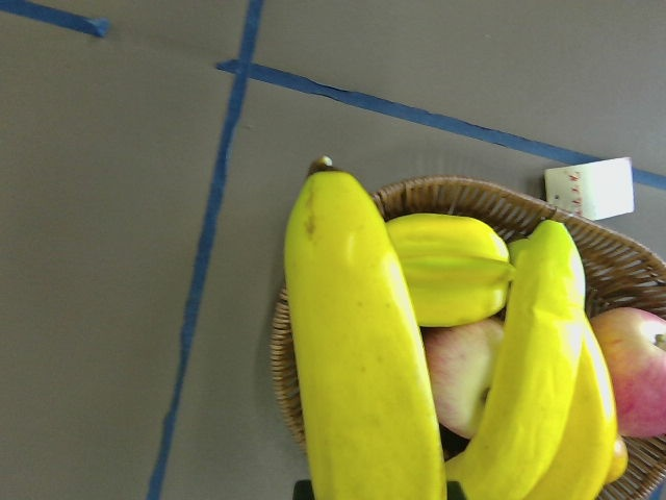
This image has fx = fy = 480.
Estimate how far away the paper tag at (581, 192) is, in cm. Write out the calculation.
Actual size: about 6.6 cm
Edges: (546, 197), (631, 185)
Apparent size = sqrt((631 - 546)^2 + (197 - 185)^2) = 86 px
Depth = focal length * actual size / apparent size = 480 * 6.6 / 86 = 36.8 cm
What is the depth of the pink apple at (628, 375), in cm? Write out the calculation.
Actual size: about 7.5 cm
Edges: (628, 307), (628, 435)
Apparent size = 435 - 307 = 128 px
Depth = focal length * actual size / apparent size = 480 * 7.5 / 128 = 28.1 cm
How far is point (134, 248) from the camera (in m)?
0.36
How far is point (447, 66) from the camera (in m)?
0.35
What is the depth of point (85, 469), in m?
0.38
